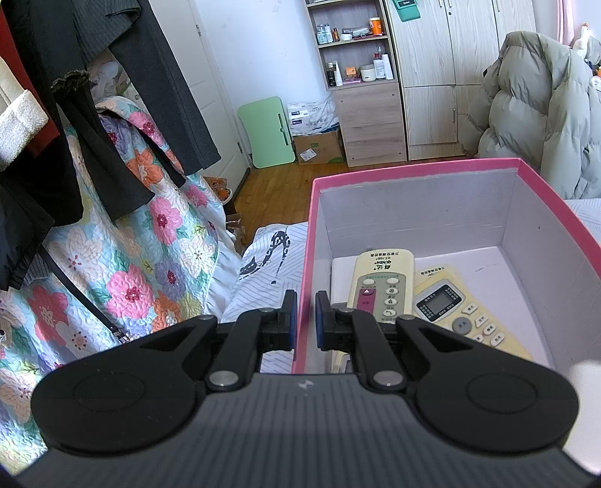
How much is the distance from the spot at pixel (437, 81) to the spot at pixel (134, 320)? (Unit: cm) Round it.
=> About 202 cm apart.
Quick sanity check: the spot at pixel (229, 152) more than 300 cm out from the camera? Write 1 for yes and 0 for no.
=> 0
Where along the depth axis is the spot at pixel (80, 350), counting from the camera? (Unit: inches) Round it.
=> The camera is 20 in from the spot at pixel (80, 350).
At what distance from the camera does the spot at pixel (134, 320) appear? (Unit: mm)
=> Approximately 658 mm.
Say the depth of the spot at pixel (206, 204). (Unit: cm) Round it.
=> Depth: 112 cm.
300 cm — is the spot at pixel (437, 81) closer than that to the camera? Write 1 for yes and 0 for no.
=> 1
